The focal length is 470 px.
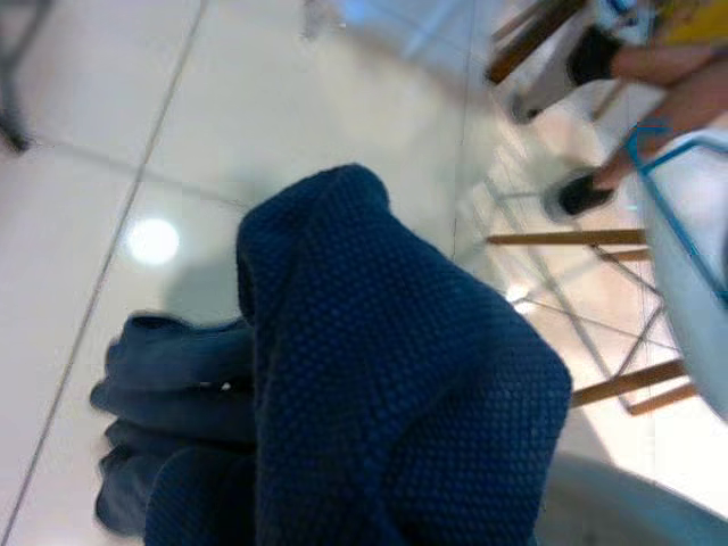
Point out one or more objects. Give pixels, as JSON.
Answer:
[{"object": "dark blue garment", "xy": [375, 388]}]

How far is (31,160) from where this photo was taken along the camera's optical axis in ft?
2.455

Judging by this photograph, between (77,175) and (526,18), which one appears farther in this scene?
(526,18)

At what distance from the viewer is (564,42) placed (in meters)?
1.058

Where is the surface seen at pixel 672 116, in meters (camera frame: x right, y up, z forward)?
(0.610, 0.310, 0.920)

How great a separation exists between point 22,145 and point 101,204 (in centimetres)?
14.9

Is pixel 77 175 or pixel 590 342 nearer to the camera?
pixel 77 175

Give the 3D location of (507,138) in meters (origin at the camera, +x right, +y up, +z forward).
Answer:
(0.351, 0.335, 1.160)

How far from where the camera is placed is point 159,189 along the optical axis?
2.670ft

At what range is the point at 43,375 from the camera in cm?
68.7

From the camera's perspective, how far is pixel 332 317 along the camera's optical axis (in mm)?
60

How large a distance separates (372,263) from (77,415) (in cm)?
79.5

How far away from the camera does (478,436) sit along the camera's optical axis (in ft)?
0.198

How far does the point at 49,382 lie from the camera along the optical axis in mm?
688

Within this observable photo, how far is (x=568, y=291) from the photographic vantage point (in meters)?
1.136

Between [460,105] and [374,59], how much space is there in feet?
0.767

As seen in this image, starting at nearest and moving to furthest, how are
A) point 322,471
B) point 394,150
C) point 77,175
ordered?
point 322,471 → point 77,175 → point 394,150

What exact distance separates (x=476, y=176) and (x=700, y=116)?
0.443m
